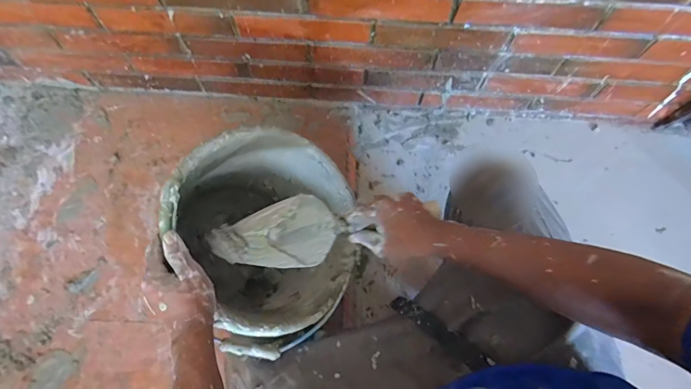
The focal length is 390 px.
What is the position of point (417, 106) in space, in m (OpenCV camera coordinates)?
(0.161, -0.198, 0.876)

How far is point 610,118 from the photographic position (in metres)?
0.862

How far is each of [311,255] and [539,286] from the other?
263 mm

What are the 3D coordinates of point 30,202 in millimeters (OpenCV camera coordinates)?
(-630, 15, 777)

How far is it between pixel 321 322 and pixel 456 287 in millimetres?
197

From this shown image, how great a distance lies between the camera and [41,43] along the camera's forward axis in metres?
0.751

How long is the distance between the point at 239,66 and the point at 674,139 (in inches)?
37.64

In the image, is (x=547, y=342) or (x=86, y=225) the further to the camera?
(x=86, y=225)

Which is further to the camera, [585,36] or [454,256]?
[585,36]

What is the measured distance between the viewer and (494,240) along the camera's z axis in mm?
434

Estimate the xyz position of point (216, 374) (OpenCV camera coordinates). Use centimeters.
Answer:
(-13.7, 19.1, 41.1)

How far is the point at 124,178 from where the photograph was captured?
0.795 m

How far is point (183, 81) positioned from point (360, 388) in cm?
70.7

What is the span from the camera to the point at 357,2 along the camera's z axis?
631 millimetres

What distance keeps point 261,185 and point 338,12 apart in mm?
329

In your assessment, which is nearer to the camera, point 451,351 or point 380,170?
point 451,351

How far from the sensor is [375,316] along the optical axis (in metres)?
0.748

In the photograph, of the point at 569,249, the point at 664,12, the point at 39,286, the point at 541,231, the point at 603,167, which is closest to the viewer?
the point at 569,249

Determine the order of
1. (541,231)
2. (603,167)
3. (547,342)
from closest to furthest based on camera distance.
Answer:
(547,342) → (541,231) → (603,167)

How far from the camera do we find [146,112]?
2.799 ft

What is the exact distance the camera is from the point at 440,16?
64.9cm

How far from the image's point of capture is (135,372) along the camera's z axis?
675mm

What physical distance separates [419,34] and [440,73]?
11.4 centimetres
